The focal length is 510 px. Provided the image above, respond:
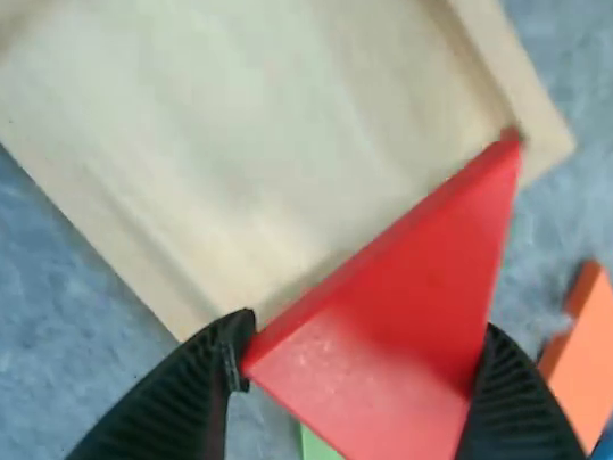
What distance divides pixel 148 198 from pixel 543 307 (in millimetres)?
122

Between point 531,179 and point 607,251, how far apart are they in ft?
0.13

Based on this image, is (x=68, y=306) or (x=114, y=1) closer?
(x=114, y=1)

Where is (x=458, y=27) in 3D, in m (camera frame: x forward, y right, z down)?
(0.127, 0.038, -0.050)

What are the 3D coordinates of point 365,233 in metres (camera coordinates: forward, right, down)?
(0.147, 0.017, 0.001)

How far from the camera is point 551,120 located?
5.22 inches

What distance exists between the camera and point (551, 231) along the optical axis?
151 millimetres

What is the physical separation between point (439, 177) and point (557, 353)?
0.216 feet

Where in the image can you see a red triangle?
(391,345)

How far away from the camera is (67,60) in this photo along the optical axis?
0.13 m

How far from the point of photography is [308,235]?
0.15 metres

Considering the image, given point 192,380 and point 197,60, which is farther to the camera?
point 197,60

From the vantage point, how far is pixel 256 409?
0.541 feet

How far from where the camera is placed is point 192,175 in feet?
0.46

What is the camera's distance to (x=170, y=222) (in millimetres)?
145

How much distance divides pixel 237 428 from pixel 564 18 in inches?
6.03

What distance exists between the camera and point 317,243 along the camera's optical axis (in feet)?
0.48

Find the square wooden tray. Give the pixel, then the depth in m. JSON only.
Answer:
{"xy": [222, 130], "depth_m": 0.138}
